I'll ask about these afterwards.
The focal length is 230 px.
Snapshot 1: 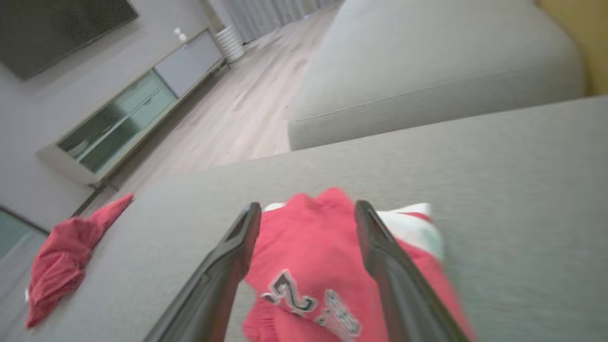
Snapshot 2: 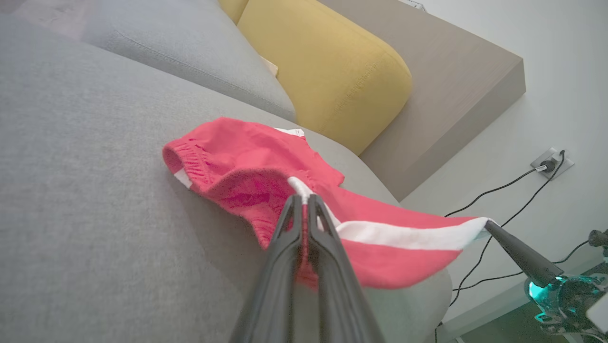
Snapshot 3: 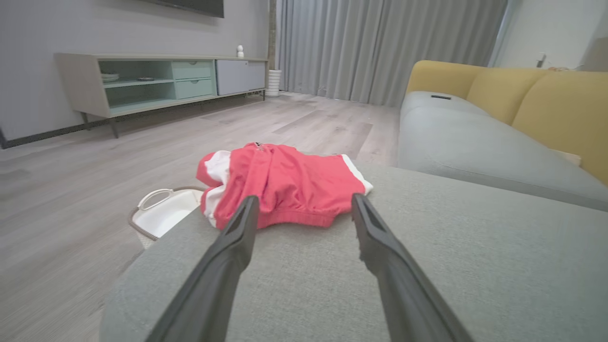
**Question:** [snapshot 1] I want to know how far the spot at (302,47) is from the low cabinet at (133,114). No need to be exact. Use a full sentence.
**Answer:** Measured in 3D, the distance from the spot at (302,47) to the low cabinet at (133,114) is 160 centimetres.

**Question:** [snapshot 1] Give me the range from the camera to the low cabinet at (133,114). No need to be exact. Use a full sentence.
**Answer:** The depth of the low cabinet at (133,114) is 191 centimetres.

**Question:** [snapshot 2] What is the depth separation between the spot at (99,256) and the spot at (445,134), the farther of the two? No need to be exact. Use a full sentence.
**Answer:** The distance from the camera to the spot at (445,134) exceeds that to the spot at (99,256) by 68 centimetres.

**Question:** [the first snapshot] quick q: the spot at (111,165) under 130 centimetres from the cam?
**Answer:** No.

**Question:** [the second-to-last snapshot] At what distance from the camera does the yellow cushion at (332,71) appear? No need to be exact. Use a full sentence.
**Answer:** By my estimate, the yellow cushion at (332,71) is 79 centimetres from the camera.

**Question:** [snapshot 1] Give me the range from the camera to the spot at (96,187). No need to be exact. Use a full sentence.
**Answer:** The scene depth at the spot at (96,187) is 195 centimetres.

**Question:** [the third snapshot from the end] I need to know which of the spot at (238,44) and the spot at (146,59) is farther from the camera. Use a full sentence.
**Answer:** Comparing the spot at (238,44) with the spot at (146,59), the object at greater depth is the spot at (238,44).

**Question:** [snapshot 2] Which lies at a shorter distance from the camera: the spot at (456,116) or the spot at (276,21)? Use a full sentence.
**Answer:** Comparing how far the spot at (456,116) and the spot at (276,21) are from the camera, the nearer is the spot at (456,116).

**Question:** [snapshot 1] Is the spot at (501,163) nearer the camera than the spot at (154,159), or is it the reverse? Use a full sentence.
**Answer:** Between the spot at (501,163) and the spot at (154,159), the one closer to the camera is the spot at (501,163).

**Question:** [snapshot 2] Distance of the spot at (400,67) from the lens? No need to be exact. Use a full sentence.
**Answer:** The spot at (400,67) lies at roughly 76 centimetres from the camera.

